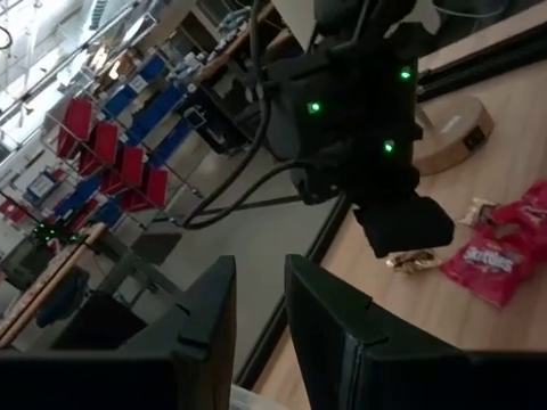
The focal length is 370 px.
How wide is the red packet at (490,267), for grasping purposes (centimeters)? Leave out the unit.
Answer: 6.0
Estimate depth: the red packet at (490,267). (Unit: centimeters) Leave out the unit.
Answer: 35.2
